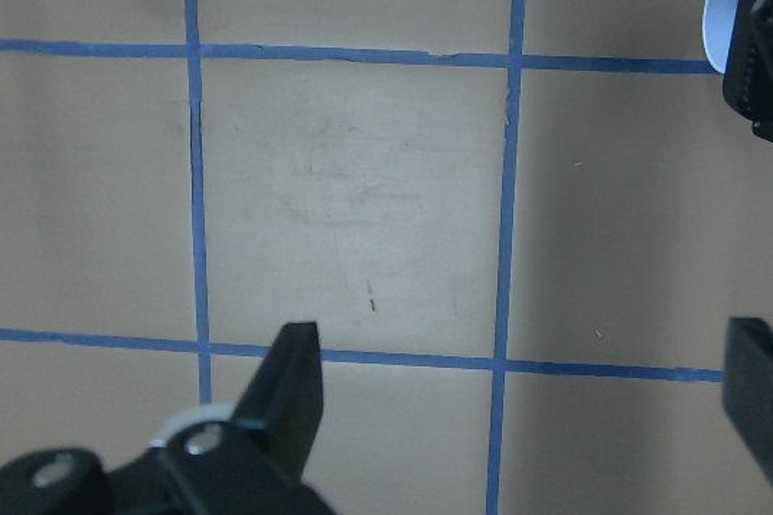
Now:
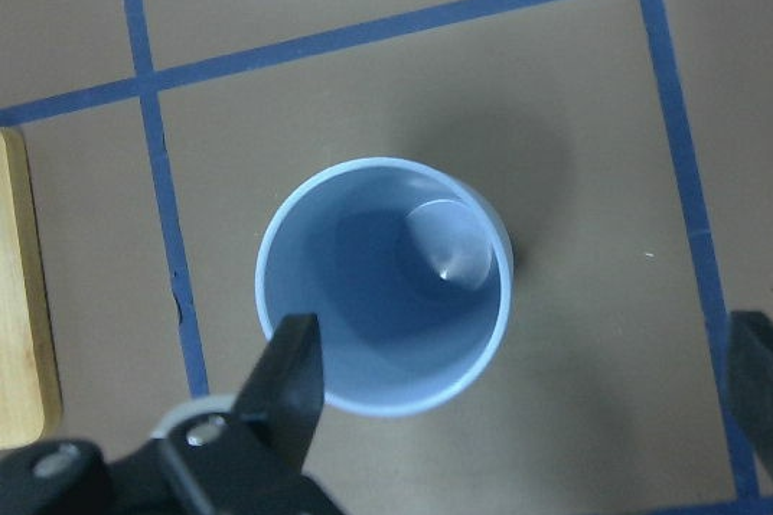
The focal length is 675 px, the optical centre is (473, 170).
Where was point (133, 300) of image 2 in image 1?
out of view
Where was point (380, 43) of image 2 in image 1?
out of view
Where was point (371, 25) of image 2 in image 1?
out of view
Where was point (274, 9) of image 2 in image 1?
out of view
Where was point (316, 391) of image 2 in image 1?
on the gripper
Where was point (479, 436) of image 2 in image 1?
out of view
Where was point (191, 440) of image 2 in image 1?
on the gripper
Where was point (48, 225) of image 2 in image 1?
out of view
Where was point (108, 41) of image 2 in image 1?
out of view
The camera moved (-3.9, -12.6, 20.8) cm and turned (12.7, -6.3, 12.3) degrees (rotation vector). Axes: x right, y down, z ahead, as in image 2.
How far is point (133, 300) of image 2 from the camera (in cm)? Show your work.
Same point in image 1: out of view, so can't triangulate
Depth ≈ 32.3 cm
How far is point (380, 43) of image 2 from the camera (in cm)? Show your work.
Same point in image 1: out of view, so can't triangulate
Depth ≈ 30.6 cm
